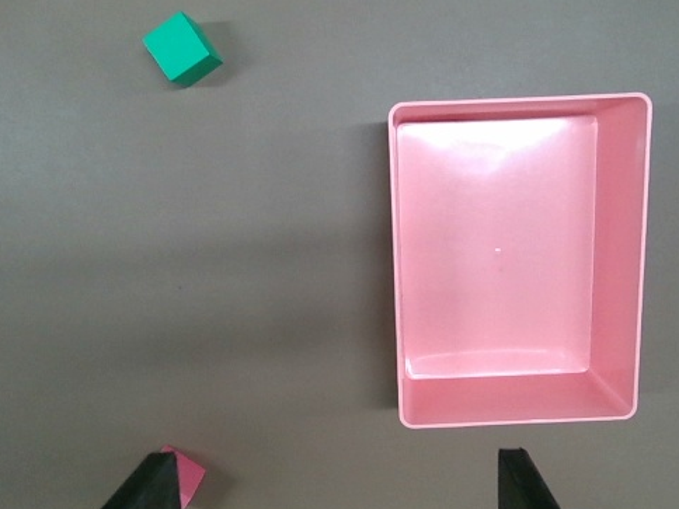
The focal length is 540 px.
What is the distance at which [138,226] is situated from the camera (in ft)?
2.085

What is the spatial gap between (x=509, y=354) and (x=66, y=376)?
0.536 meters

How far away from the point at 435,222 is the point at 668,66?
301 millimetres

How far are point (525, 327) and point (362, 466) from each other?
0.868 feet

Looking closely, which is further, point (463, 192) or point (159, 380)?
point (159, 380)

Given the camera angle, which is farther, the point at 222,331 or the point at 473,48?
the point at 222,331

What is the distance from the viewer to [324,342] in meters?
0.646

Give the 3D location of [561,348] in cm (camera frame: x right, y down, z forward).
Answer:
(26.4, 11.2, 62.7)

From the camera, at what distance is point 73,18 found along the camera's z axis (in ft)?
1.961

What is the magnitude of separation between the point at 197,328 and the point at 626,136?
0.517 meters

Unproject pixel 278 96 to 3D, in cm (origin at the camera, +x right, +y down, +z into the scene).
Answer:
(-6.6, -17.3, 59.7)

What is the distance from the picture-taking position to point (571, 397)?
580mm

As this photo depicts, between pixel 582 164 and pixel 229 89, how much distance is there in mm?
398

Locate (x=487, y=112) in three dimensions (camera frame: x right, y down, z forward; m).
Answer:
(0.154, -0.147, 0.555)

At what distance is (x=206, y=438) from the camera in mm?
679

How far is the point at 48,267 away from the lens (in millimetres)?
652

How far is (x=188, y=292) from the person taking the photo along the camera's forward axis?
64.6 centimetres

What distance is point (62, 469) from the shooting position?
701mm

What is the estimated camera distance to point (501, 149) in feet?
1.934

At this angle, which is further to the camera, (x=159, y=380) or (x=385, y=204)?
(x=159, y=380)

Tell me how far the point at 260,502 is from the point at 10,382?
0.340m
